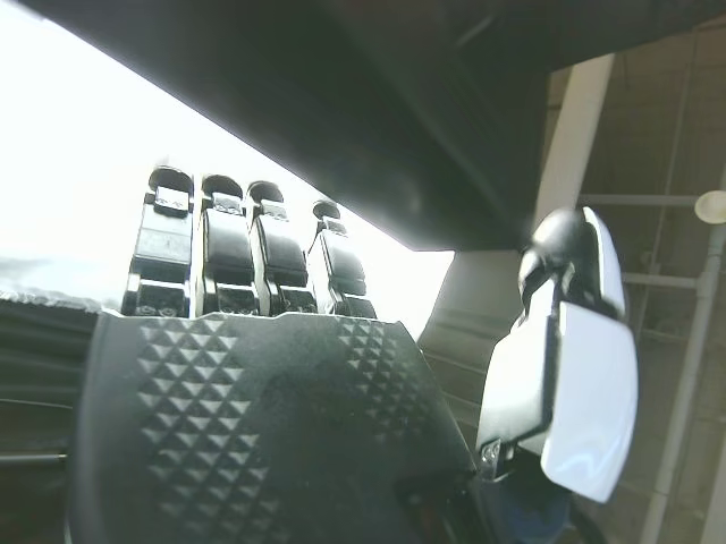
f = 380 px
What depth does the camera see pixel x=25, y=288 at (millimeters)? Just the number.
284
Please tell me the depth of pixel x=3, y=187 as seen from the camera. (in millimeters) Just the number.
252
Estimate the distance between the camera and pixel x=53, y=273. (in millimeters) Just the number.
294
depth of pixel x=82, y=303
(in millimeters) Just the number.
317
